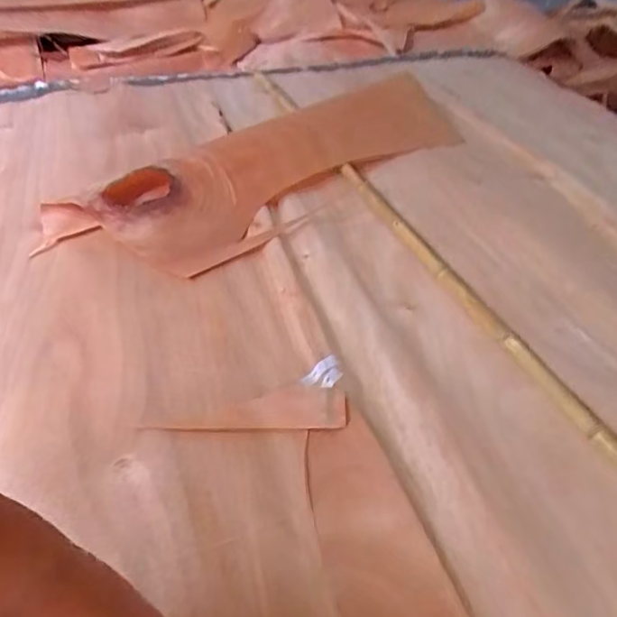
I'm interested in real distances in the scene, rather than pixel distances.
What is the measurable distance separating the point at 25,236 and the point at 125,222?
0.486 ft

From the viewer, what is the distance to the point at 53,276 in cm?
66.8

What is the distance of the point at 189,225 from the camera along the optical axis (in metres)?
0.714

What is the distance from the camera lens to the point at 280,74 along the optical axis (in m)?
1.223

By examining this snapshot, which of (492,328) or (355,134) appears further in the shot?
(355,134)

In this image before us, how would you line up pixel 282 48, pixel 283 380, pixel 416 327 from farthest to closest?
pixel 282 48 > pixel 416 327 > pixel 283 380

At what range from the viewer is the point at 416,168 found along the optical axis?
890mm

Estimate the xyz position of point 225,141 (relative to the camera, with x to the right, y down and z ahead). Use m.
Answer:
(-0.129, -0.259, 0.837)

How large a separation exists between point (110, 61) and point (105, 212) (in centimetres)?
135.6

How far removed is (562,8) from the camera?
91.00 inches

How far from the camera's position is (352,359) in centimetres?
56.6

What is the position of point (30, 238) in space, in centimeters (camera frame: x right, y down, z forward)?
(-37.9, -9.5, 73.7)

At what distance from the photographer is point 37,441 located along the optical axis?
20.01 inches

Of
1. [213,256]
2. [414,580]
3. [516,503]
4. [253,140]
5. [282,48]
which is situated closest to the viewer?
[414,580]

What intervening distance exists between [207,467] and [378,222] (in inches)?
16.75

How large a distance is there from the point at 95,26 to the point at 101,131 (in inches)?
40.55

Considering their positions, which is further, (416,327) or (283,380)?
(416,327)

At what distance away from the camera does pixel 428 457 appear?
484mm

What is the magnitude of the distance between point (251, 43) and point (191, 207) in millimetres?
1495

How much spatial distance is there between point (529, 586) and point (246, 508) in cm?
22.6

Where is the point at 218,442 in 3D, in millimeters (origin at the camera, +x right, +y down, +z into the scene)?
(-83, 123, 498)

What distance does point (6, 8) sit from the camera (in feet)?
5.241

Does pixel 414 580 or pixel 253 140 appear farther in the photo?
pixel 253 140
